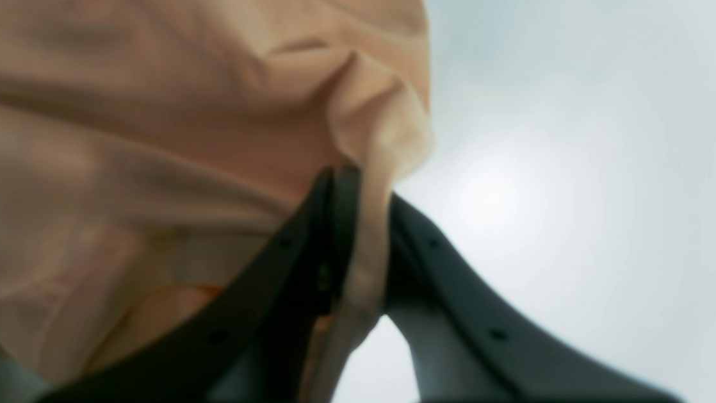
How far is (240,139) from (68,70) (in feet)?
0.22

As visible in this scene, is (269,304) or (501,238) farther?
(501,238)

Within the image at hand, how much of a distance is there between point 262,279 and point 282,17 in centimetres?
10.8

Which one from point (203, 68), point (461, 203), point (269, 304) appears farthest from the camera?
point (461, 203)

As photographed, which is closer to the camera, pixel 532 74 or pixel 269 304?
pixel 269 304

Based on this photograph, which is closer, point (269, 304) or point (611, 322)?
point (269, 304)

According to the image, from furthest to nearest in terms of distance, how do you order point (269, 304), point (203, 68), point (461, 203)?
point (461, 203) → point (203, 68) → point (269, 304)

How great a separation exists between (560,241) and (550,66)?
96 millimetres

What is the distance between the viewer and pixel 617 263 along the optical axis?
20.5cm

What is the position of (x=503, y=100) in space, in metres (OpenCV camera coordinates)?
(0.074, -0.051, 0.179)

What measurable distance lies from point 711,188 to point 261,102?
0.25 meters

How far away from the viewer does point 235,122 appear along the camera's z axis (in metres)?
0.14

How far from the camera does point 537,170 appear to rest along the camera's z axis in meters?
0.19

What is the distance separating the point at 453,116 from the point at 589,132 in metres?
0.07

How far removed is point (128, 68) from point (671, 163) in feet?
0.88

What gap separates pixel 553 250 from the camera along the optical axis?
20.1 centimetres

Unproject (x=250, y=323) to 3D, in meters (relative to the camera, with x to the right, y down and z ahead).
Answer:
(-0.019, 0.021, 0.060)

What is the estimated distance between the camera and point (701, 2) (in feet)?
0.56

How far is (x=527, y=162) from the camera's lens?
0.19 meters

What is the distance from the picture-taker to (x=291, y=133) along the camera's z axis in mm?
145

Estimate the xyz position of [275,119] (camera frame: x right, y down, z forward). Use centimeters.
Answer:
(-3.3, -3.3, 14.3)

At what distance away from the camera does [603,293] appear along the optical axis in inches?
8.26

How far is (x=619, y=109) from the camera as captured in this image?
7.17 inches
